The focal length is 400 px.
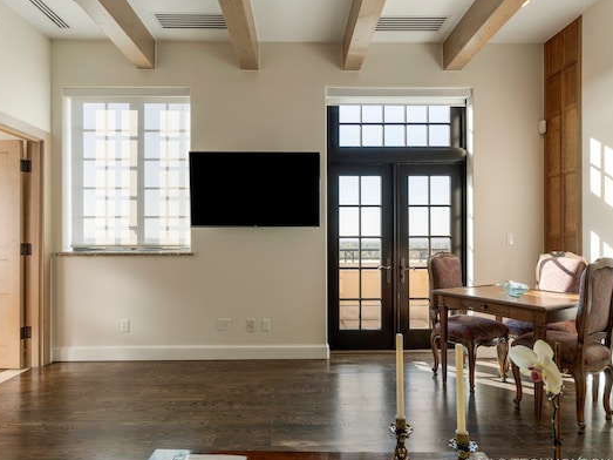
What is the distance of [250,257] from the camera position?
4.18 m

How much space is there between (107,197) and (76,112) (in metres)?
0.96

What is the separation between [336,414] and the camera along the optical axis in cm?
286

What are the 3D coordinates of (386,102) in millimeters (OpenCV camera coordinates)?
(860, -1374, 4360)

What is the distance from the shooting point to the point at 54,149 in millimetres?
4127

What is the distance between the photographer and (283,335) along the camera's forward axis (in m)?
4.18

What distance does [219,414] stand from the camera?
113 inches

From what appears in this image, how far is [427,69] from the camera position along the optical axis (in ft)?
13.9

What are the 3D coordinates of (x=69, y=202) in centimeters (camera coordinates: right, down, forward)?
(-248, -29, 420)

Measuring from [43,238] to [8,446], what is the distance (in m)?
2.12

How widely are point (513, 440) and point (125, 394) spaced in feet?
9.27

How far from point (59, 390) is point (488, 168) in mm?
4535

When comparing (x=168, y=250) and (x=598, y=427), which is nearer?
(x=598, y=427)

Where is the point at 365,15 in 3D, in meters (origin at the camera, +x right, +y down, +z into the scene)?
(0.46, -1.70, 3.20)

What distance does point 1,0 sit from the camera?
3.42 meters

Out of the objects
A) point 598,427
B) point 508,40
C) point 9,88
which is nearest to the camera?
point 598,427

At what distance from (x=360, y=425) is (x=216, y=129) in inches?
120

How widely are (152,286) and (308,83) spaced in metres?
2.64

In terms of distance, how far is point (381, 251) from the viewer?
444 centimetres

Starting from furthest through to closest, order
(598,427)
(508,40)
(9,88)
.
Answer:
(508,40) > (9,88) > (598,427)

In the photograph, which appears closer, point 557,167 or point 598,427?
point 598,427

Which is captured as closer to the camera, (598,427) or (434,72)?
(598,427)

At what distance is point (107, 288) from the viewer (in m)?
4.12
